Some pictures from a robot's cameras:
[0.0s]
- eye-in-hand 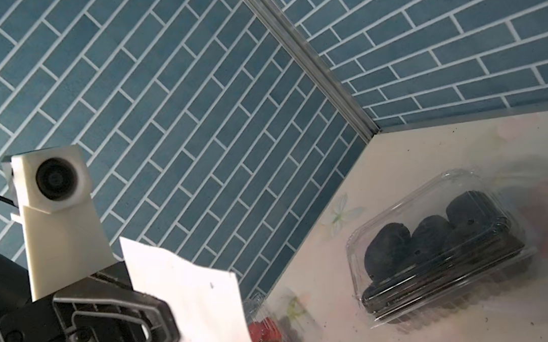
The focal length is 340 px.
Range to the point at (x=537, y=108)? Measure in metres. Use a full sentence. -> Seen from the camera, the point at (x=537, y=108) lies at a depth of 0.606 m.
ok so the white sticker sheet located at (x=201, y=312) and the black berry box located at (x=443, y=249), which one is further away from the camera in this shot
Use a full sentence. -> In this photo, of the white sticker sheet located at (x=201, y=312) and the black berry box located at (x=443, y=249), the more distant one is the black berry box.
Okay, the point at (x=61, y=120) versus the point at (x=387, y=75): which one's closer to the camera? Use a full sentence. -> Of the point at (x=61, y=120) and the point at (x=387, y=75), nearest the camera position is the point at (x=61, y=120).
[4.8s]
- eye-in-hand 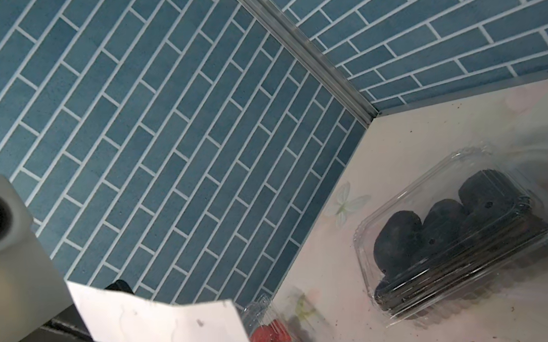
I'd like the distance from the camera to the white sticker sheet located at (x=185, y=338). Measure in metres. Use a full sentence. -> From the lens, the white sticker sheet located at (x=185, y=338) is about 0.083 m away.
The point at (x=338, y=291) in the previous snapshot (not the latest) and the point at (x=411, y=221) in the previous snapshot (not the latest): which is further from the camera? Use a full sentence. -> Ranking the point at (x=338, y=291) in the previous snapshot (not the latest) and the point at (x=411, y=221) in the previous snapshot (not the latest) by depth, the farther comes out as the point at (x=338, y=291) in the previous snapshot (not the latest).
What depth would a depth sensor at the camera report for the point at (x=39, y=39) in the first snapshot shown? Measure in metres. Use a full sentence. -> The distance from the camera to the point at (x=39, y=39) in the first snapshot shown is 0.592 m.
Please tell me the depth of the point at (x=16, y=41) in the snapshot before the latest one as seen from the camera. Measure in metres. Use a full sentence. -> Relative to the camera, the point at (x=16, y=41) in the snapshot before the latest one sits at a depth of 0.575 m.
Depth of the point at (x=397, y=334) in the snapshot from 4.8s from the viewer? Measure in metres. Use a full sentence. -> The point at (x=397, y=334) in the snapshot from 4.8s sits 0.465 m from the camera.
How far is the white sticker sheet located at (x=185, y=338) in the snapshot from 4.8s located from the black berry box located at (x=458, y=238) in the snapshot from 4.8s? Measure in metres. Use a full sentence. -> The 3D distance between the white sticker sheet located at (x=185, y=338) in the snapshot from 4.8s and the black berry box located at (x=458, y=238) in the snapshot from 4.8s comes to 0.381 m.
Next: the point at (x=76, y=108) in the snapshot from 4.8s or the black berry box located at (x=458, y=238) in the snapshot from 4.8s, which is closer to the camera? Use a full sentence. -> Measured from the camera, the closer of the point at (x=76, y=108) in the snapshot from 4.8s and the black berry box located at (x=458, y=238) in the snapshot from 4.8s is the black berry box located at (x=458, y=238) in the snapshot from 4.8s.
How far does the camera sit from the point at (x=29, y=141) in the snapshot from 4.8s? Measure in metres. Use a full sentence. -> The point at (x=29, y=141) in the snapshot from 4.8s sits 0.556 m from the camera.
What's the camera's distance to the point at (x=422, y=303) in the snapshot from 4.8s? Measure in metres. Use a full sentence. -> The distance between the lens and the point at (x=422, y=303) in the snapshot from 4.8s is 0.398 m.
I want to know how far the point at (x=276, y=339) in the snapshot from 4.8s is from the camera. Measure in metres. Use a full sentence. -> The estimated depth of the point at (x=276, y=339) in the snapshot from 4.8s from the camera is 0.506 m.
